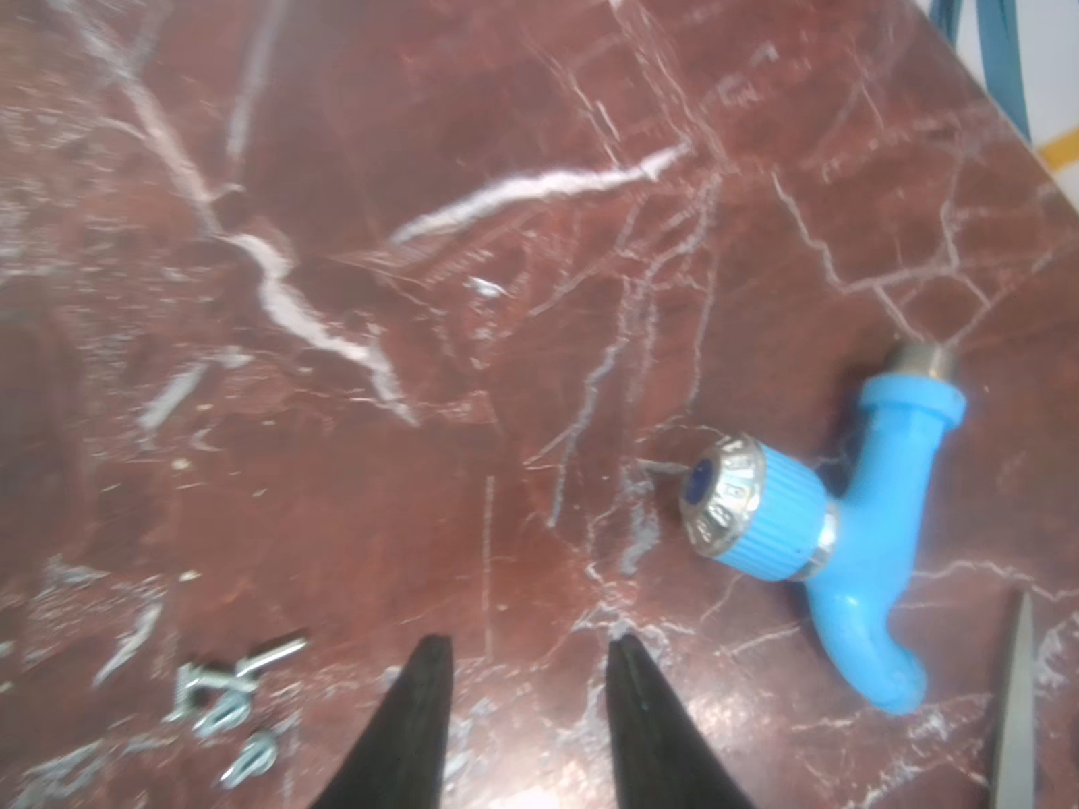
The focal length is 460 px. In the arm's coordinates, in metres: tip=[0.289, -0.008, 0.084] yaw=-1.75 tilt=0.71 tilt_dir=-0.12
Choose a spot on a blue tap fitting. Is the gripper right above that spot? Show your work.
Blue tap fitting: at (764, 520)
Going straight down, the gripper lands at: (539, 600)
Gap right in the picture ≈ 0.065 m
Gap up in the picture ≈ 0.027 m
Picture right, in the arm's axes = (cos(yaw), sin(yaw)) = (cos(-1.75), sin(-1.75)) = (-0.178, -0.984)
Picture up, in the arm's axes = (-sin(yaw), cos(yaw)) = (0.984, -0.178)
Move = gap right × picture right + gap up × picture up = 0.065 × (-0.178, -0.984) + 0.027 × (0.984, -0.178) = (0.015, -0.069) m
Goal = tip + move = (0.289, -0.008) + (0.015, -0.069) = (0.304, -0.077) m
Length of the move = √(0.015² + (-0.069)²) = 0.071 m
Lined up (within 0.02 m)? 0.071 ≥ 0.02, so no
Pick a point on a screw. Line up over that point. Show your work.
Screw: at (265, 658)
Going straight down, the gripper lands at: (539, 600)
Gap right in the picture ≈ -0.097 m
Gap up in the picture ≈ -0.020 m
Picture right, in the arm's axes = (cos(yaw), sin(yaw)) = (cos(-1.75), sin(-1.75)) = (-0.178, -0.984)
Picture up, in the arm's axes = (-sin(yaw), cos(yaw)) = (0.984, -0.178)
Move = gap right × picture right + gap up × picture up = -0.097 × (-0.178, -0.984) + (-0.020) × (0.984, -0.178) = (-0.002, 0.099) m
Goal = tip + move = (0.289, -0.008) + (-0.002, 0.099) = (0.287, 0.091) m
Length of the move = √((-0.002)² + 0.099²) = 0.099 m
Already lined up (within 0.02 m)? 0.099 ≥ 0.02, so no
